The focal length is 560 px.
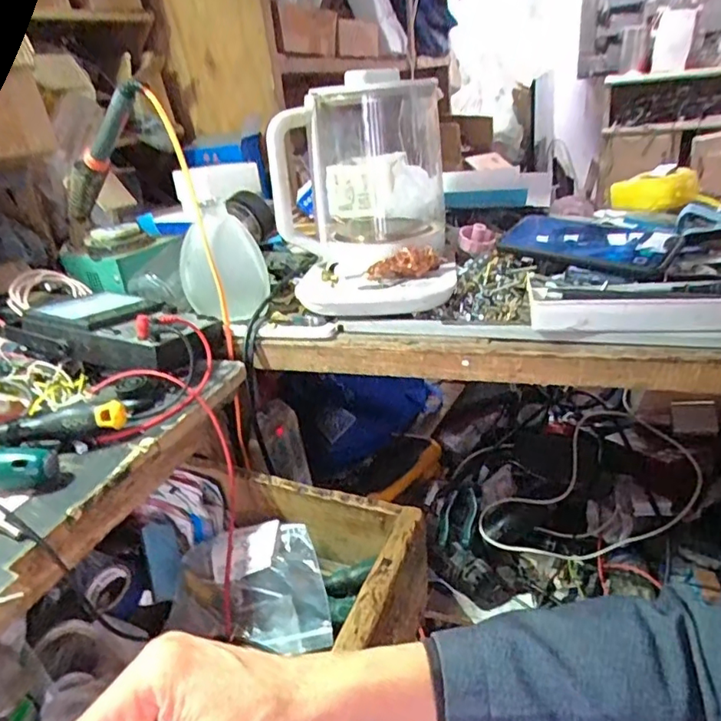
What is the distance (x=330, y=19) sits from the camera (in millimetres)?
1113

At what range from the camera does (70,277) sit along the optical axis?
70.4cm

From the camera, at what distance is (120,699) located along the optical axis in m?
0.28

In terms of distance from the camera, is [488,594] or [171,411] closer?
[171,411]

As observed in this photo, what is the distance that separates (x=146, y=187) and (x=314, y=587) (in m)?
0.86

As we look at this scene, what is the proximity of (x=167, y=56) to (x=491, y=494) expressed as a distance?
92.8 centimetres

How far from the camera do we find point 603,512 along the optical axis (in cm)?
74.6

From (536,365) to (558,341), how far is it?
0.091ft

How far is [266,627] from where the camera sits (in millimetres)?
470

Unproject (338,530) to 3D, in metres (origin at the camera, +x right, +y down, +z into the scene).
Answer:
(-0.020, 0.154, 0.511)

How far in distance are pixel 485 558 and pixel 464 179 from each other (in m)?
0.51

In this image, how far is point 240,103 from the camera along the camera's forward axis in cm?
101.8

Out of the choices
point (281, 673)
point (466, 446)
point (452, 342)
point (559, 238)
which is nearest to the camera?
point (281, 673)

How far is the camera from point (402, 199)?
0.71 m

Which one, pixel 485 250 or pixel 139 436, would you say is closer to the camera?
pixel 139 436

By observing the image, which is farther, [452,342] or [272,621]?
[452,342]

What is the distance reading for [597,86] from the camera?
239.9 centimetres

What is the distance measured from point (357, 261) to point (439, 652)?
1.319 feet

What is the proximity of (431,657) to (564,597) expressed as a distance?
47.6cm

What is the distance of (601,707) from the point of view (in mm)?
302

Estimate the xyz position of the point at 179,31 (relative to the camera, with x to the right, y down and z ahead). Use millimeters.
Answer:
(-313, -568, 971)

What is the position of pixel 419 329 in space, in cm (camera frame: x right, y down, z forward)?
(5.7, -3.0, 54.2)

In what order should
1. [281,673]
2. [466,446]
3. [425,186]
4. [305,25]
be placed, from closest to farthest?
[281,673]
[425,186]
[466,446]
[305,25]
